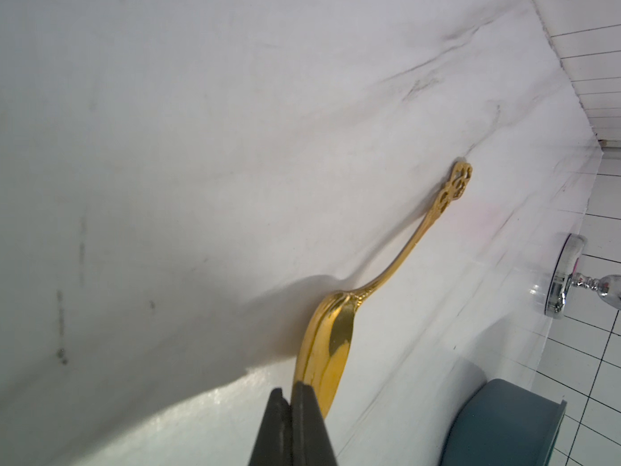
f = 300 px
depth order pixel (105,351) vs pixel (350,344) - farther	Pixel (350,344)
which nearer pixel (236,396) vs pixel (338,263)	Pixel (236,396)
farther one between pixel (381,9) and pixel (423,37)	Pixel (423,37)
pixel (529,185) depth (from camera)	12.0 in
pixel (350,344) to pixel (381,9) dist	4.7 in
